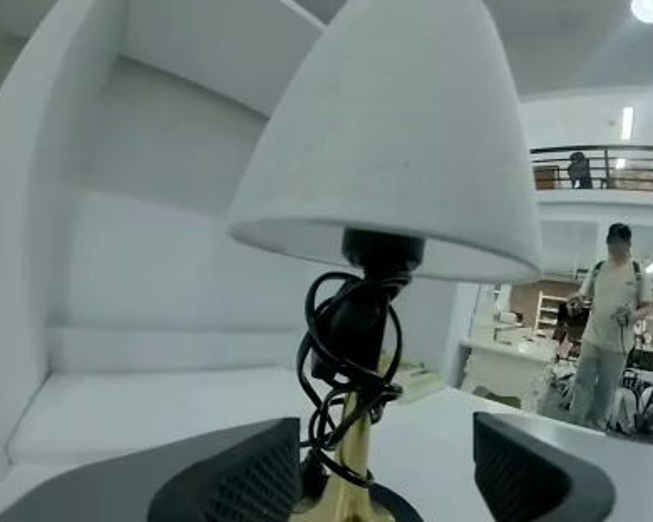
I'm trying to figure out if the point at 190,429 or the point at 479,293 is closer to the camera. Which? The point at 190,429.
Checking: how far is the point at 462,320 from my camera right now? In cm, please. 108.7 centimetres.
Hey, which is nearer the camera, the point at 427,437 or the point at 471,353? The point at 427,437.
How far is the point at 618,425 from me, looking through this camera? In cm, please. 82.7 centimetres.
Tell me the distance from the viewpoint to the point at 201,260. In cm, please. 44.5 centimetres.
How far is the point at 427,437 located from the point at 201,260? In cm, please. 45.5 centimetres.
